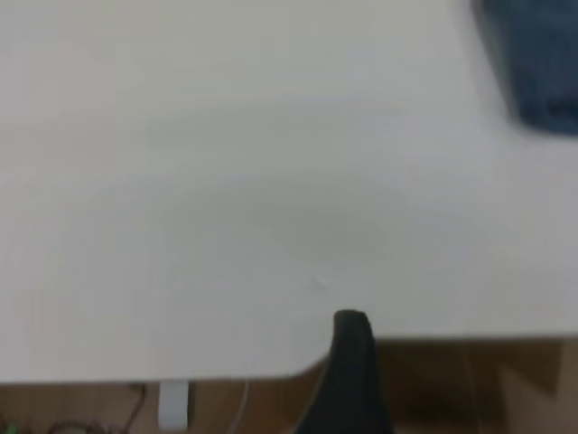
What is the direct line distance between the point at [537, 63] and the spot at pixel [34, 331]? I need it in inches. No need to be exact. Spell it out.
eighteen inches
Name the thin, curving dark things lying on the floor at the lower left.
cables
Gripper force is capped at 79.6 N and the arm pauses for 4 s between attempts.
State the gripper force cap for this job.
79.6 N
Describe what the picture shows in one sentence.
A blurry view looks down on a mostly empty white table, with a dark blue item at the top right, a black gripper part at the bottom, and a brown floor with cables beyond the edge.
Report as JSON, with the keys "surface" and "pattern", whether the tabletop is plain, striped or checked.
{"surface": "tabletop", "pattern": "plain"}
